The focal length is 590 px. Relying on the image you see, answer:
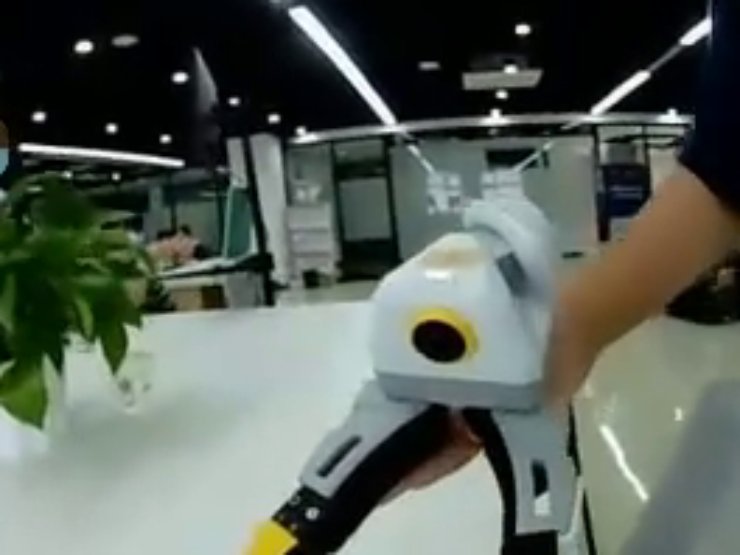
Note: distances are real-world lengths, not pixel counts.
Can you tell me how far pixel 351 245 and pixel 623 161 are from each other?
3.143 meters

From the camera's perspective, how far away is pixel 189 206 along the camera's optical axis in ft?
18.149

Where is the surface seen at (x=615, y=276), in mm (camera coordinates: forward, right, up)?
(310, 138, 4)

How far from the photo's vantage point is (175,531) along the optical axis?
0.444 m

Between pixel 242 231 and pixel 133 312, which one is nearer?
pixel 133 312

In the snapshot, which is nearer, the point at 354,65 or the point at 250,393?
the point at 250,393

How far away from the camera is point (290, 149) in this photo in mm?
5943

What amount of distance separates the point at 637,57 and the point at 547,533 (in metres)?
6.440

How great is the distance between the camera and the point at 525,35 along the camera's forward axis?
5175mm

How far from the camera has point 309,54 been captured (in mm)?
5154

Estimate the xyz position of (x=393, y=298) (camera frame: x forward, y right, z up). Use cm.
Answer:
(23.7, 1.0, -0.8)

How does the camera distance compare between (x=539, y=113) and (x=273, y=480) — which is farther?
(x=539, y=113)

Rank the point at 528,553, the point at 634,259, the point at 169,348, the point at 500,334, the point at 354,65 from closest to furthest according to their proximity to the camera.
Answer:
1. the point at 528,553
2. the point at 500,334
3. the point at 634,259
4. the point at 169,348
5. the point at 354,65

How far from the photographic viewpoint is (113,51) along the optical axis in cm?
419.6

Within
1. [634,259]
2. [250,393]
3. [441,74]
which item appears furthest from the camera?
[441,74]

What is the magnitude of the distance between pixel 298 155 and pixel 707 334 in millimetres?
4343

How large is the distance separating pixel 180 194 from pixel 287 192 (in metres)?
1.069

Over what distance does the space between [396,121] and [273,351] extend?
5.301 metres

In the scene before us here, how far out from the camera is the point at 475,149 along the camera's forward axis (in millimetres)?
6001

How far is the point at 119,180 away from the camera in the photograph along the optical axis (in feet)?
17.149

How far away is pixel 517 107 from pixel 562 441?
636.5cm

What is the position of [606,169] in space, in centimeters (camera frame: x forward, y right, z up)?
(597.3, 259.2, 118.7)

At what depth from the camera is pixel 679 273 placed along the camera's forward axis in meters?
0.314
